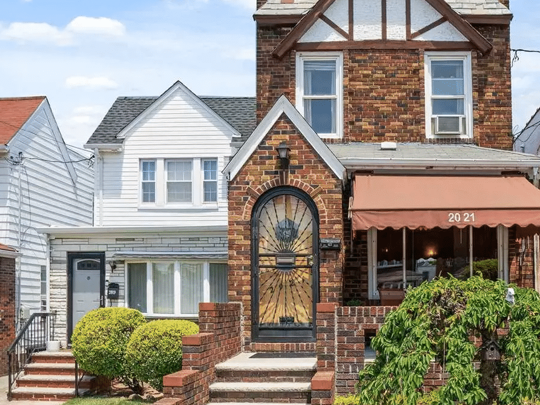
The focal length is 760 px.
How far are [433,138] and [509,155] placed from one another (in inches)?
100

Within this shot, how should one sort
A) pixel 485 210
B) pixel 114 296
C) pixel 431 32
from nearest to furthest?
pixel 485 210, pixel 431 32, pixel 114 296

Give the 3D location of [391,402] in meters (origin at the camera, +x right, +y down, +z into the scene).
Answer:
(1.47, 2.43, 9.00)

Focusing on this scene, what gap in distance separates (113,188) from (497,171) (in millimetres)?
13751

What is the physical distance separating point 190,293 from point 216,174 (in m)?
4.33

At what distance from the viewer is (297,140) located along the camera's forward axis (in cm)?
1225

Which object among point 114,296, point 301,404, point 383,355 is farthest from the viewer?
point 114,296

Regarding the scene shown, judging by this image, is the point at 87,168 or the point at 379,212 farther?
the point at 87,168

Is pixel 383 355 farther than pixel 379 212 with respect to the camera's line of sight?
No

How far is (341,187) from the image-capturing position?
40.9 feet

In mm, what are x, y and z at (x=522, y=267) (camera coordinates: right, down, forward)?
(5064, 1298, 14661)

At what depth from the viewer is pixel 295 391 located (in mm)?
9738

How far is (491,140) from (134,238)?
1052cm

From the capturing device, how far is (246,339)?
1237cm

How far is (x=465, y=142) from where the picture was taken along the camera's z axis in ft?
53.0

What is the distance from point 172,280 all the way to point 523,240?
10314 mm

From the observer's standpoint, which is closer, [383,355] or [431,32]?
[383,355]

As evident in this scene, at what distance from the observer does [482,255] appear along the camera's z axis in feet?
49.4

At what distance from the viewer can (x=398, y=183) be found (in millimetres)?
13019

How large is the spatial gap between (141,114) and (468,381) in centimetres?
1865

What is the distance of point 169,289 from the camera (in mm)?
21354

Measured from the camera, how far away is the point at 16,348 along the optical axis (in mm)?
22084

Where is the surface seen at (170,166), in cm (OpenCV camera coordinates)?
(-304, -111, 2403)
